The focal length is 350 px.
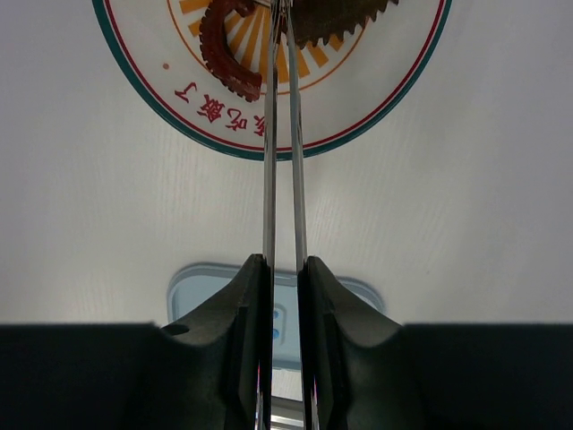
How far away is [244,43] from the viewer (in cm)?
21.5

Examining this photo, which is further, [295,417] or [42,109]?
[295,417]

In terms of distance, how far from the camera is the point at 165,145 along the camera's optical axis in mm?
251

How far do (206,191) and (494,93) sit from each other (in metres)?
0.207

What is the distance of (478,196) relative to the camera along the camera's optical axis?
0.251m

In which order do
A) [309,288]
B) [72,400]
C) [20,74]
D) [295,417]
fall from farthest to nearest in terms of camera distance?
[295,417] > [20,74] > [309,288] > [72,400]

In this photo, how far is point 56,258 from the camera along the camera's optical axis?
0.977ft

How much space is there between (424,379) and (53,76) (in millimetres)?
289

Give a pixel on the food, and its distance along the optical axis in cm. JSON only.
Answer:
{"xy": [224, 40], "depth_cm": 21.0}

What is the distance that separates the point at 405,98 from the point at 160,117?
166 mm

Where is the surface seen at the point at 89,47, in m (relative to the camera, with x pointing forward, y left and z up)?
(0.227, 0.132, 0.112)

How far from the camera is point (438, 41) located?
193 mm

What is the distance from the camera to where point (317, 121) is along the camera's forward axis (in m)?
0.224

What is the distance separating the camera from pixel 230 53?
21.5 centimetres

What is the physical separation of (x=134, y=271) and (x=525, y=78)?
0.321m

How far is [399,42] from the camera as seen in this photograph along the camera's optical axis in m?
0.202

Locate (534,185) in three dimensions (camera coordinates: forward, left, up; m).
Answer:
(0.245, -0.172, 0.023)

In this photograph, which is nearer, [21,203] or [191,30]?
[191,30]
